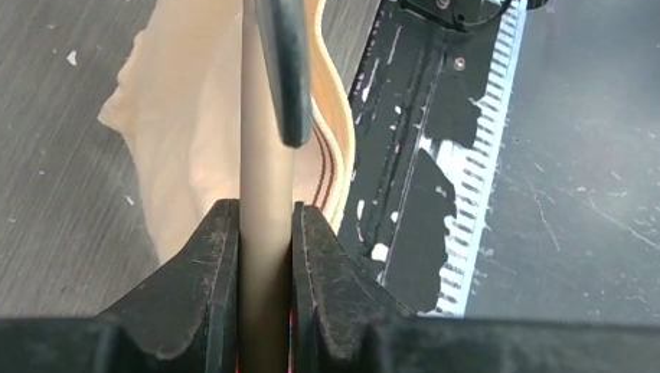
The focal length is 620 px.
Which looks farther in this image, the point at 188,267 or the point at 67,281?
the point at 67,281

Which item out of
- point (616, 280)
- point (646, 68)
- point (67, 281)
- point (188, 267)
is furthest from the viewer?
point (646, 68)

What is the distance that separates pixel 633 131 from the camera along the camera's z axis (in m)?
0.577

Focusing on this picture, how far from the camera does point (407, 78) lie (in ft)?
1.647

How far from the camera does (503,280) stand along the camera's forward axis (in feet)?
1.585

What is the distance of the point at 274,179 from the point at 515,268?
0.410 m

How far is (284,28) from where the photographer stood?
0.356 feet

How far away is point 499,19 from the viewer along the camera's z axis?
55.2 centimetres

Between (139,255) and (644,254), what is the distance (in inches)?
16.05

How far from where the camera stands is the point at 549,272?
1.645 ft

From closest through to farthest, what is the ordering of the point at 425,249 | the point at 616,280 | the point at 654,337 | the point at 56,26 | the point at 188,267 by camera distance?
the point at 654,337 → the point at 188,267 → the point at 56,26 → the point at 425,249 → the point at 616,280

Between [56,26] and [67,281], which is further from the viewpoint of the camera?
[56,26]

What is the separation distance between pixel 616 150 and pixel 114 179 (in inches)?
16.60

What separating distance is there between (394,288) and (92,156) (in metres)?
0.225

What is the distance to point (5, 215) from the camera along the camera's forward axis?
0.365 meters

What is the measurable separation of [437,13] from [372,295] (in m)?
0.467

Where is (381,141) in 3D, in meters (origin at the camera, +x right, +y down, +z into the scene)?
(0.038, -0.034, 0.477)

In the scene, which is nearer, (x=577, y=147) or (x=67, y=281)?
(x=67, y=281)

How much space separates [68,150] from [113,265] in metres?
0.080

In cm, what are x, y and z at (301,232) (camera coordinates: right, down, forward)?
(-0.6, 0.9, 11.8)

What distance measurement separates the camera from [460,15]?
52.8cm

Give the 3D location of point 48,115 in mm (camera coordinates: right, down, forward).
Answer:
(-184, -46, 389)

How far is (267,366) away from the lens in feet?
0.370
